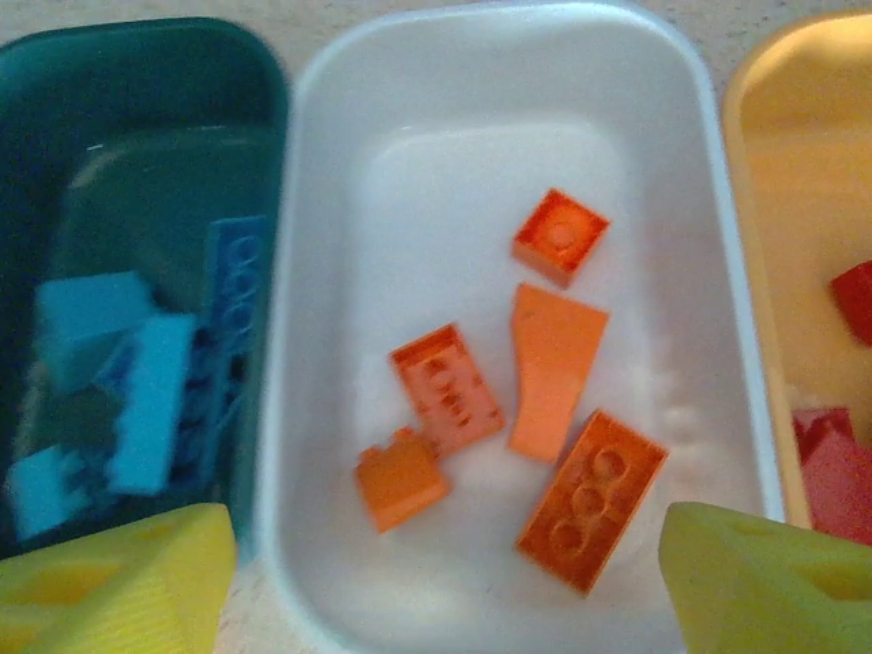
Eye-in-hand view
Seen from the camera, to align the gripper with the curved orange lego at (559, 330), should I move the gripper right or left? right
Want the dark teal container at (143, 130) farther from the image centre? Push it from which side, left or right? right
